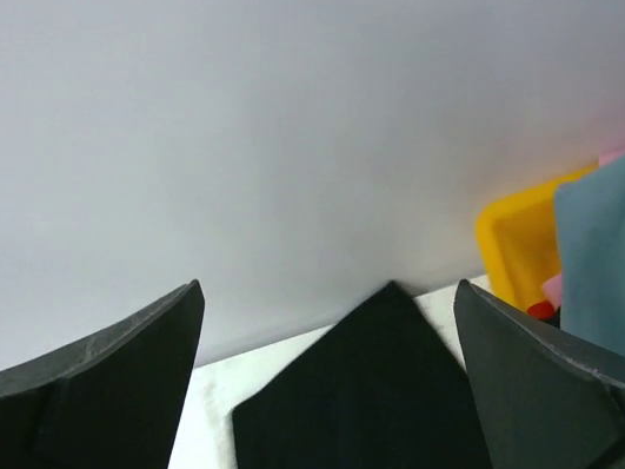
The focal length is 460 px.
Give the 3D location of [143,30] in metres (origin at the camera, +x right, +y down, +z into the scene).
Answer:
(-0.068, -0.082, 0.187)

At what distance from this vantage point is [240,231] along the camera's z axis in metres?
0.298

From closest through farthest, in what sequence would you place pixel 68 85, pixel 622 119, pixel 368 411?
pixel 68 85, pixel 622 119, pixel 368 411

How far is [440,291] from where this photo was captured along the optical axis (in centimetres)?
35.0

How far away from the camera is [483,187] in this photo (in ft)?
0.908

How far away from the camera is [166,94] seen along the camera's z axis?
213mm

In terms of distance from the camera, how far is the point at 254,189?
0.267m

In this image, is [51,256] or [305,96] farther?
[51,256]

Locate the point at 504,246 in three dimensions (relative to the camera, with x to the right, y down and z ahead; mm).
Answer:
(123, 8, 290)

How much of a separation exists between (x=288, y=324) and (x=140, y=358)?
0.308 meters

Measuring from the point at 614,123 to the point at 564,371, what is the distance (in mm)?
217

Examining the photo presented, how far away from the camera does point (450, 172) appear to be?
26.4cm

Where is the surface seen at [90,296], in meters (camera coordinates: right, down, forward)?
(-0.167, 0.046, 0.352)

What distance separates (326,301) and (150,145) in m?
0.199

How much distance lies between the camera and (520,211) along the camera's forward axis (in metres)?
0.282

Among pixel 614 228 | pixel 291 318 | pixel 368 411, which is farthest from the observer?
pixel 291 318

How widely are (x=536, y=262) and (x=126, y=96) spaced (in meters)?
0.272

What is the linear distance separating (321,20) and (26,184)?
0.598 ft

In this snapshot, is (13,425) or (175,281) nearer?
(13,425)

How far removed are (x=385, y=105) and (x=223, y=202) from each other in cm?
11.1

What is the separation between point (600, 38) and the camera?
0.198 meters

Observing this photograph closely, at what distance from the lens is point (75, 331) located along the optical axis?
0.397 m
